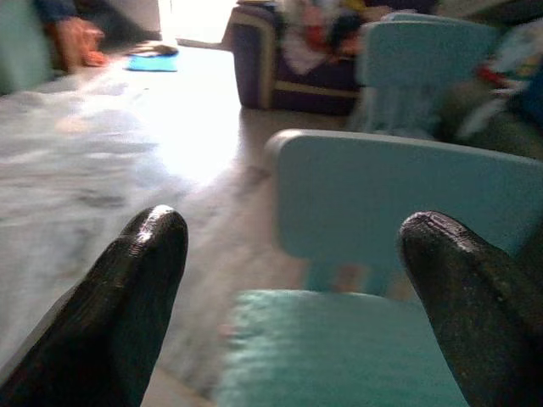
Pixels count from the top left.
* **the surface at (243,314) range from camera:** 51 cm
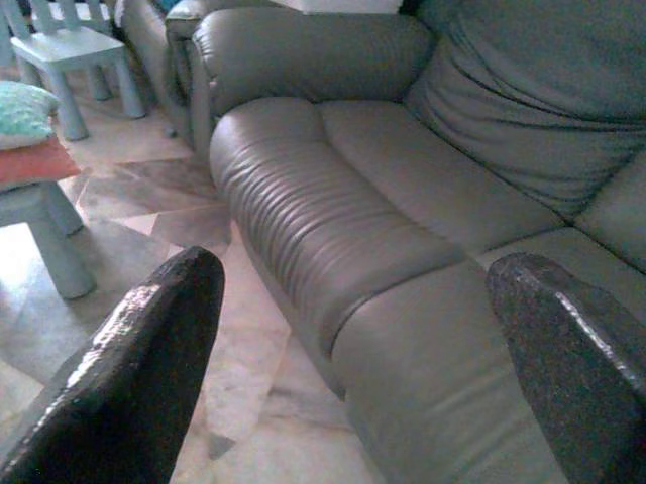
* **the surface at (211,399) range from camera:** 91 cm
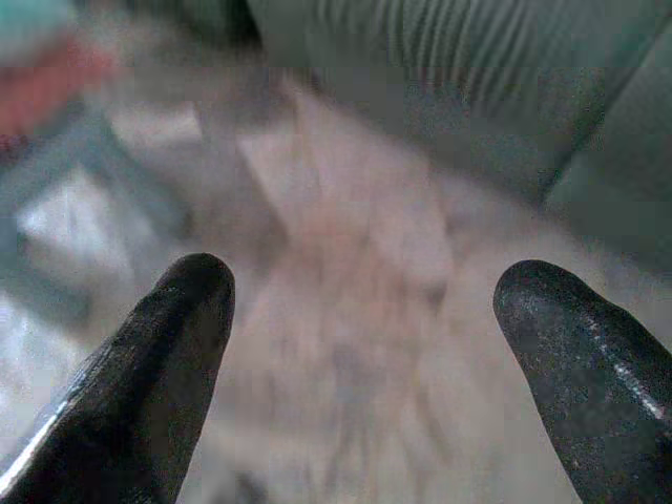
* **the surface at (399,48) range from camera:** 64 cm
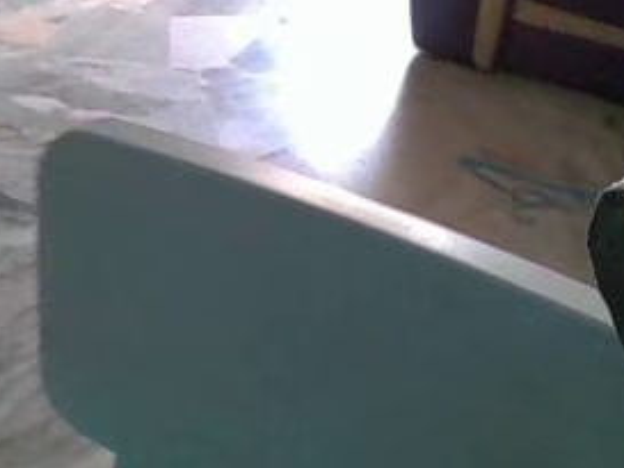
* **the surface at (206,341) range from camera:** 48 cm
